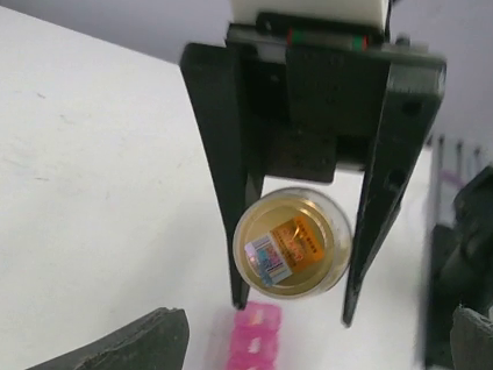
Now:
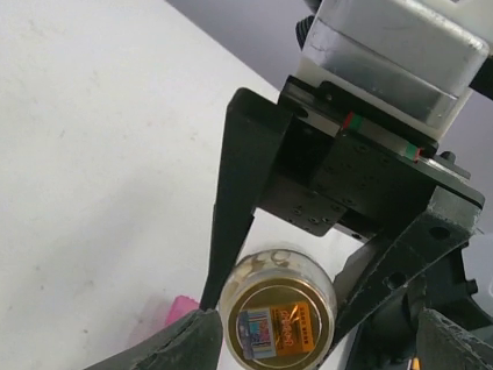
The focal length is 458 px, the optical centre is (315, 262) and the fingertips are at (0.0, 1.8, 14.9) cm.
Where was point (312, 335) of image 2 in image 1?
[317, 242]
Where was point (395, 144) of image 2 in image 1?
[341, 43]
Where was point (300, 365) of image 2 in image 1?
[319, 277]
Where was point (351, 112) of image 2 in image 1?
[290, 29]
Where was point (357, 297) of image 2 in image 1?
[366, 210]
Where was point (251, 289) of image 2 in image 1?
[249, 221]
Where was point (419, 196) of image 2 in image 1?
[379, 82]
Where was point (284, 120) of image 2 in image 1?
[229, 55]
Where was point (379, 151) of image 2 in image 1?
[326, 53]
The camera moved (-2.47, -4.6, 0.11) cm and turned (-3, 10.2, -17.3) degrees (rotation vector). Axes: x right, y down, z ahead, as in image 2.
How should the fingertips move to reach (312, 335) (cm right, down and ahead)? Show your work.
Same point in image 1: (317, 242)
Lens distortion: small
Without the rotation = (317, 242) rotated by (3, -10.2, 17.3) degrees = (245, 207)
Shift in y = 207 − 335 = -128 px
Pixels from centre = 207 − 262 = -55 px
Depth = (focal length × move down − pixels from centre × move ahead) / shift = (458 × (-4.6) − (-55) × 0.11) / (-128) = (-2106.8 − (-6.05)) / (-128) = -2100.75 / (-128) = 16.4 cm
Right of the camera = (x − centre x) × depth / focal length = (312 − 315) × 16.4 / 458 = -0.1 cm
Down from the camera = (y − centre y) × depth / focal length = (335 − 262) × 16.4 / 458 = 2.6 cm
Offset = (right, down, depth) − fingertips = (-0.1, 2.6, 16.4) − (0.0, 1.8, 14.9) = (-0.1, 0.8, 1.5) cm
Would closing now pinch that exact spot? maybe
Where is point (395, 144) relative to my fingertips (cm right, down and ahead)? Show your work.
Same point in image 1: (341, 43)
Lens distortion: small
Without the rotation = (341, 43) rotated by (3, -10.2, 17.3) degrees = (329, 21)
Shift in y = 21 − 144 = -123 px
Pixels from centre = 21 − 262 = -241 px
Depth = (focal length × move down − pixels from centre × move ahead) / shift = (458 × (-4.6) − (-241) × 0.11) / (-123) = (-2106.8 − (-26.51)) / (-123) = -2080.29 / (-123) = 16.9 cm
Right of the camera = (x − centre x) × depth / focal length = (395 − 315) × 16.9 / 458 = 3.0 cm
Down from the camera = (y − centre y) × depth / focal length = (144 − 262) × 16.9 / 458 = -4.4 cm
Offset = (right, down, depth) − fingertips = (3.0, -4.4, 16.9) − (0.0, 1.8, 14.9) = (3.0, -6.2, 2.0) cm
Would closing now pinch that exact spot? no
